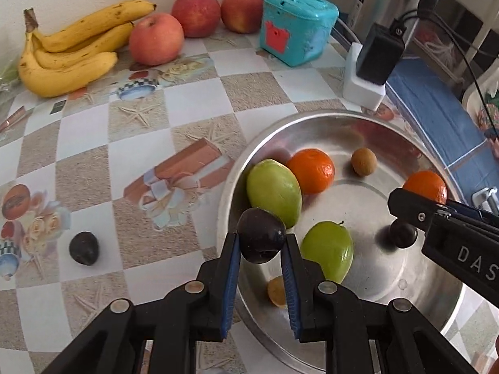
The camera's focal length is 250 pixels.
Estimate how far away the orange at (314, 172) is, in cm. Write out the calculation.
True size: about 3.6 cm
Edges: (301, 150), (324, 189)
Apparent size = sqrt((324 - 301)^2 + (189 - 150)^2) = 45 px
Depth = focal length * true size / apparent size = 250 * 3.6 / 45 = 20.0 cm
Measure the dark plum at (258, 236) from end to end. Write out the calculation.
True size: about 2.5 cm
Edges: (247, 259), (270, 213)
Apparent size = sqrt((270 - 247)^2 + (259 - 213)^2) = 51 px
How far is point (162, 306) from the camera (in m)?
0.063
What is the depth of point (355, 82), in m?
0.263
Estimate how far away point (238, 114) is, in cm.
24.7
